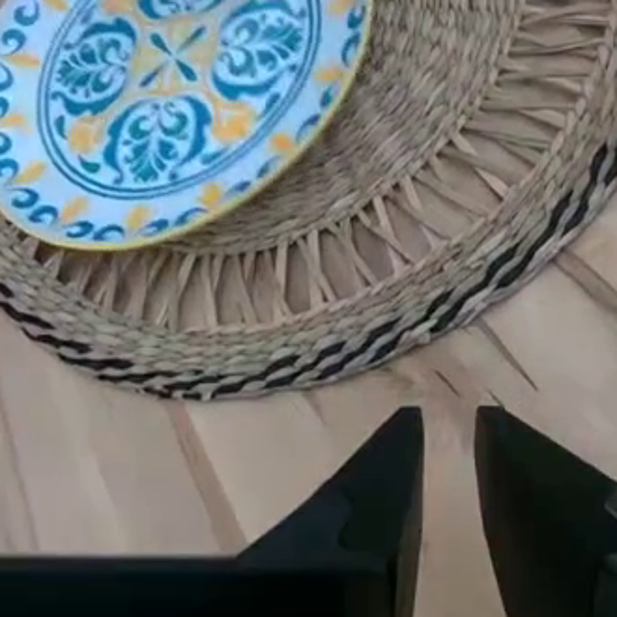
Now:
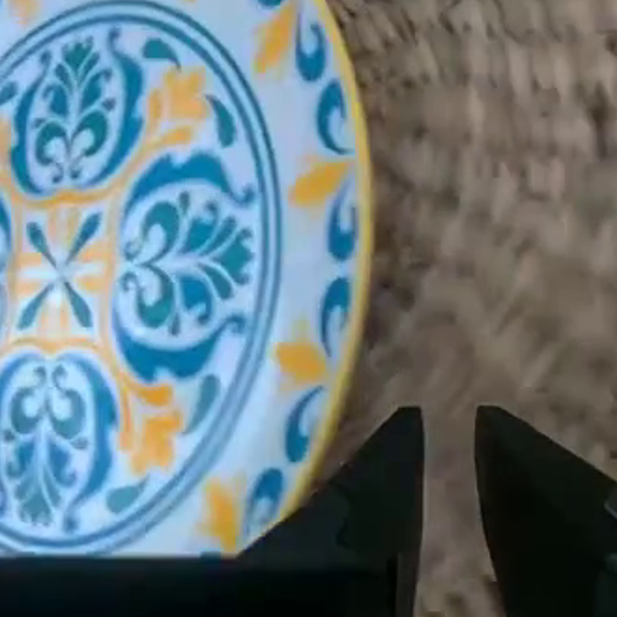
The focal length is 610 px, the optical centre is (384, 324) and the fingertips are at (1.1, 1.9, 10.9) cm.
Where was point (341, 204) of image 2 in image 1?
[354, 11]
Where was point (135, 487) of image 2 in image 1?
[217, 145]
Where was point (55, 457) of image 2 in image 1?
[162, 146]
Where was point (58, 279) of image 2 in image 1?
[172, 59]
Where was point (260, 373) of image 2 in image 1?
[302, 85]
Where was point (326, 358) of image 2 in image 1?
[340, 78]
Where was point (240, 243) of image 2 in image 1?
[295, 34]
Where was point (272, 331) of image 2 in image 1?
[310, 72]
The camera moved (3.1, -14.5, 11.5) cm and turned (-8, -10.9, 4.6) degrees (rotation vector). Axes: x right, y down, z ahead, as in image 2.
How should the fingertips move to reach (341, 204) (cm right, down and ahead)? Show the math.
Same point in image 1: (354, 11)
Lens distortion: small
With the camera's turn undone = (354, 11) rotated by (8, 10.9, -4.6) degrees = (442, -109)
Shift in y = -109 - 204 = -313 px
Pixels from centre = -109 - 324 = -433 px
Depth = (focal length × move down - pixels from centre × move ahead) / shift = (610 × (-14.5) - (-433) × 11.5) / (-313) = (-8845 - (-4979.5)) / (-313) = -3865.5 / (-313) = 12.3 cm
Right of the camera = (x - centre x) × depth / focal length = (341 - 384) × 12.3 / 610 = -0.9 cm
Down from the camera = (y - centre y) × depth / focal length = (204 - 324) × 12.3 / 610 = -2.4 cm
Offset = (right, down, depth) - fingertips = (-0.9, -2.4, 12.3) - (1.1, 1.9, 10.9) = (-2.0, -4.3, 1.4) cm
If I closed now, would that point be between the fingertips? no
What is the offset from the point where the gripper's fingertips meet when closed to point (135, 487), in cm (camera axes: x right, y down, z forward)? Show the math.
Same point in image 1: (217, 145)
Lens distortion: small
With the camera's turn undone = (217, 145) rotated by (8, 10.9, -4.6) degrees = (315, 66)
Shift in y = 66 - 487 = -421 px
Pixels from centre = 66 - 324 = -258 px
Depth = (focal length × move down - pixels from centre × move ahead) / shift = (610 × (-14.5) - (-258) × 11.5) / (-421) = (-8845 - (-2967)) / (-421) = -5878 / (-421) = 14.0 cm
Right of the camera = (x - centre x) × depth / focal length = (135 - 384) × 14.0 / 610 = -5.7 cm
Down from the camera = (y - centre y) × depth / focal length = (487 - 324) × 14.0 / 610 = 3.7 cm
Offset = (right, down, depth) - fingertips = (-5.7, 3.7, 14.0) - (1.1, 1.9, 10.9) = (-6.8, 1.8, 3.1) cm
If I closed now, would that point be between the fingertips? no
